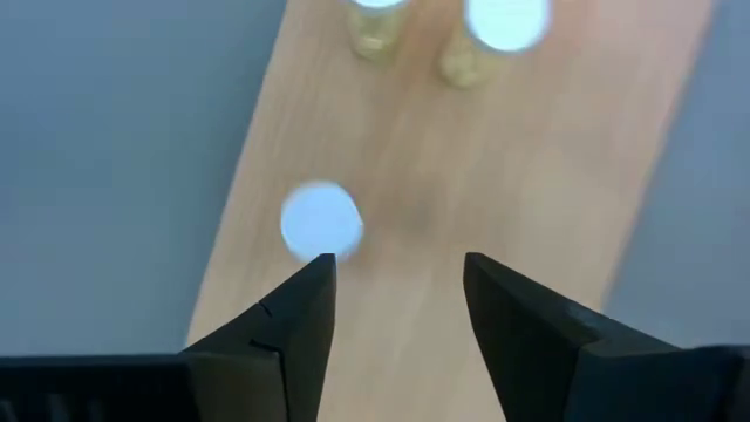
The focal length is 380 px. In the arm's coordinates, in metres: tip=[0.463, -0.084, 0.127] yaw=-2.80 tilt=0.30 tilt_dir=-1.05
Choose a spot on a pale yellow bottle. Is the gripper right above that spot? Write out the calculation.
Pale yellow bottle: pixel (504, 27)
Spot straight below the gripper: (404, 237)
Offset right in the image: about 0.034 m
Offset up in the image: about 0.080 m
Image right, in the arm's axes = (cos(yaw), sin(yaw)) = (cos(-2.80), sin(-2.80)) = (-0.942, -0.335)
Image up, in the arm's axes = (-sin(yaw), cos(yaw)) = (0.335, -0.942)
Move = offset right * image right + offset up * image up = 0.034 * (-0.942, -0.335) + 0.080 * (0.335, -0.942) = (-0.005, -0.087) m
Goal = tip + move = (0.463, -0.084) + (-0.005, -0.087) = (0.458, -0.171) m
Distance to move = sqrt((-0.005)^2 + (-0.087)^2) = 0.087 m
Lined up (within 0.02 m)? 0.087 >= 0.02, so no
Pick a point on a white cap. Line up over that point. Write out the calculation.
White cap: pixel (321, 220)
Spot straight below the gripper: (404, 237)
Offset right in the image: about -0.028 m
Offset up in the image: about 0.014 m
Image right, in the arm's axes = (cos(yaw), sin(yaw)) = (cos(-2.80), sin(-2.80)) = (-0.942, -0.335)
Image up, in the arm's axes = (-sin(yaw), cos(yaw)) = (0.335, -0.942)
Move = offset right * image right + offset up * image up = -0.028 * (-0.942, -0.335) + 0.014 * (0.335, -0.942) = (0.031, -0.004) m
Goal = tip + move = (0.463, -0.084) + (0.031, -0.004) = (0.494, -0.088) m
Distance to move = sqrt(0.031^2 + (-0.004)^2) = 0.031 m
Lined up already (within 0.02 m)? 0.031 >= 0.02, so no
